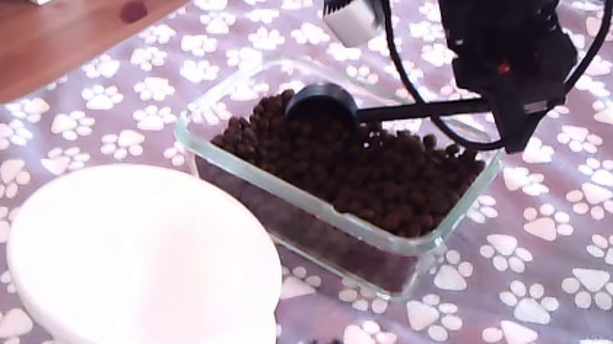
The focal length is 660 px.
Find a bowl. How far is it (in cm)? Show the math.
Pixel: (151, 276)
Endpoints: (55, 340), (266, 233)
Apparent span = sqrt((266 - 55)^2 + (340 - 233)^2) = 237 px
Physical span ≈ 12.1 cm
Distance = focal length * physical span / apparent span = 660 * 12.1 / 237 = 33.7 cm
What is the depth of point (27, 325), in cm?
37.7
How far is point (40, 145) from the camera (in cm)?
48.6
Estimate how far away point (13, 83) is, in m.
0.55
